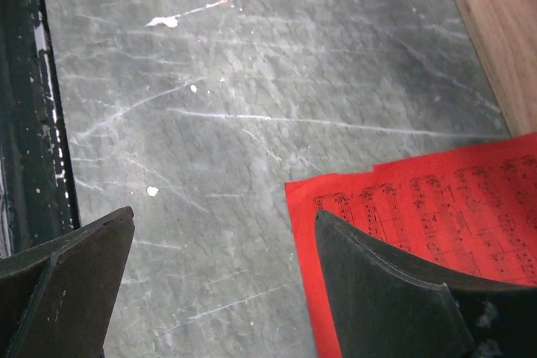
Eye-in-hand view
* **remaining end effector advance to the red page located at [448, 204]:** 2.9 in
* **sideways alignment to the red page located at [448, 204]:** Right: 7.2 in
